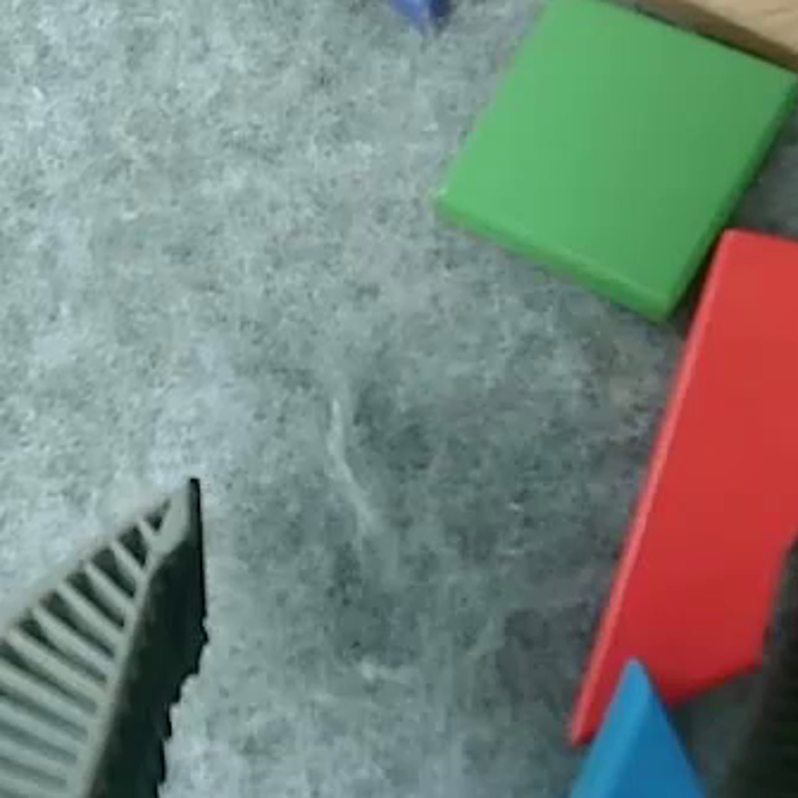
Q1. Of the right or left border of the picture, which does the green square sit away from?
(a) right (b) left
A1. (b) left

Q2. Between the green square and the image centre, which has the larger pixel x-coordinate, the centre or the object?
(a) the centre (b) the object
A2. (b) the object

